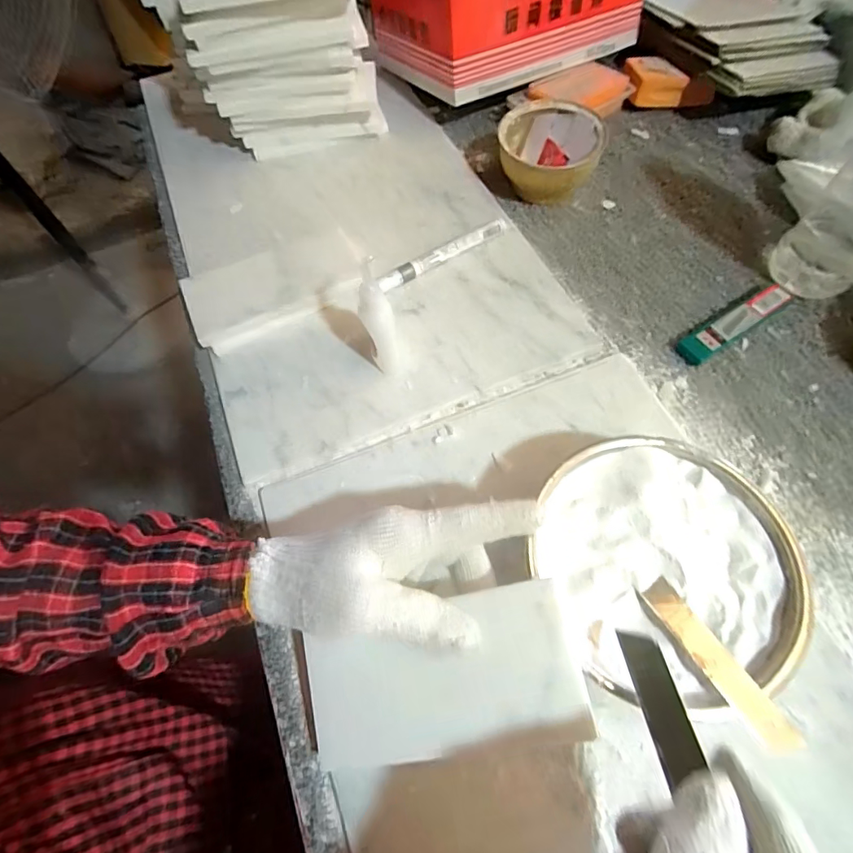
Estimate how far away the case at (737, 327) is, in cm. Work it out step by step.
Edges: (681, 357), (782, 288)
Real size across the line of sight: about 10.3 cm
Size in pixels = sqrt((782 - 681)^2 + (357 - 288)^2) = 122 px
Focal length: about 480 px
Distance = focal length * real size / size in pixels = 480 * 10.3 / 122 = 40.5 cm
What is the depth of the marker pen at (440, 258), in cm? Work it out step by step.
Edges: (378, 286), (506, 223)
Real size across the line of sight: about 13.0 cm
Size in pixels = sqrt((506 - 378)^2 + (286 - 223)^2) = 143 px
Distance = focal length * real size / size in pixels = 480 * 13.0 / 143 = 43.6 cm
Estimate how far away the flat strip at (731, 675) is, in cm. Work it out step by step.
Edges: (648, 587), (793, 751)
Real size across the line of sight: about 11.4 cm
Size in pixels = sqrt((793 - 648)^2 + (751 - 587)^2) = 219 px
Distance = focal length * real size / size in pixels = 480 * 11.4 / 219 = 25.0 cm
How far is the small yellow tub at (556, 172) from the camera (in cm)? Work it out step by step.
Edges: (497, 143), (605, 143)
Real size across the line of sight: about 10.7 cm
Size in pixels = 605 - 497 = 108 px
Distance = focal length * real size / size in pixels = 480 * 10.7 / 108 = 47.6 cm
